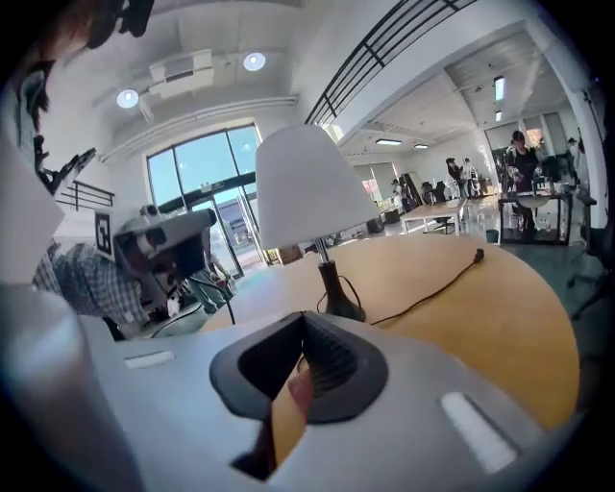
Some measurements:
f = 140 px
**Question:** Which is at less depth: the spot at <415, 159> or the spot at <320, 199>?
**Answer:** The spot at <320, 199>

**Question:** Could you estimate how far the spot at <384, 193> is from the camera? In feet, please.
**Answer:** 14.9 feet

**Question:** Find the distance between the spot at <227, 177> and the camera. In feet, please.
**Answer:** 11.2 feet

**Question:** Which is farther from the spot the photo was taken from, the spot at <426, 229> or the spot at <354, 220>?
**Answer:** The spot at <426, 229>

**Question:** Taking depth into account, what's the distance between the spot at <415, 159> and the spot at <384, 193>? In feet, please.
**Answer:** 5.6 feet

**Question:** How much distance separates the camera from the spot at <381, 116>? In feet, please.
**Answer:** 7.0 feet

